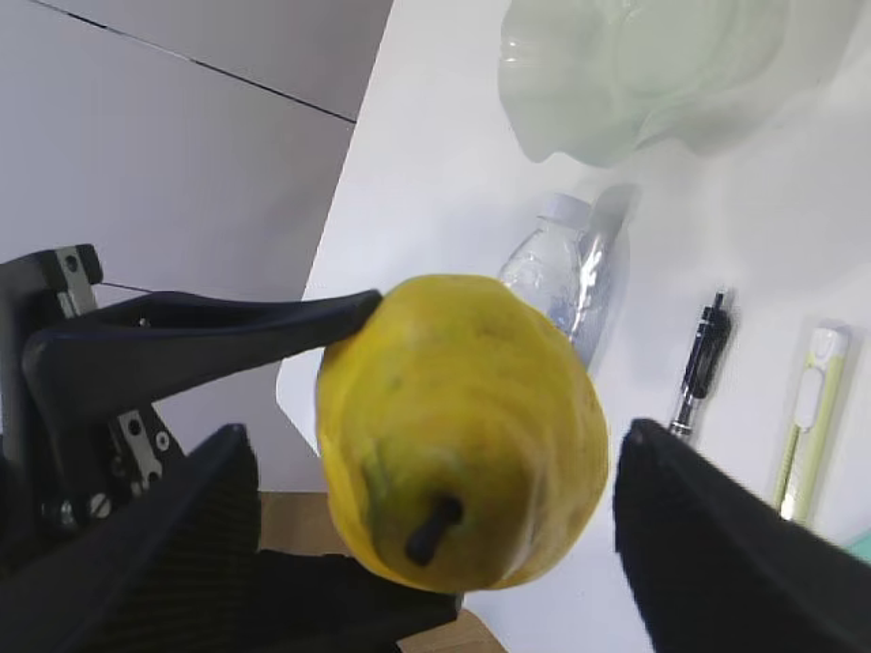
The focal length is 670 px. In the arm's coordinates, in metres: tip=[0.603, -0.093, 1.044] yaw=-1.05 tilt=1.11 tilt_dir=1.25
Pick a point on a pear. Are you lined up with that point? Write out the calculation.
Pear: pixel (463, 423)
Going straight down, the gripper lands at: (431, 441)
Offset right in the picture ≈ 0.009 m
Offset up in the picture ≈ 0.003 m
Picture right, in the arm's axes = (cos(yaw), sin(yaw)) = (cos(-1.05), sin(-1.05)) = (0.498, -0.867)
Picture up, in the arm's axes = (-sin(yaw), cos(yaw)) = (0.867, 0.498)
Move = offset right × picture right + offset up × picture up = 0.009 × (0.498, -0.867) + 0.003 × (0.867, 0.498) = (0.007, -0.006) m
Goal = tip + move = (0.603, -0.093) + (0.007, -0.006) = (0.610, -0.099) m
Distance to move = √(0.007² + (-0.006)²) = 0.009 m
Lined up (within 0.02 m)? 0.009 < 0.02, so yes
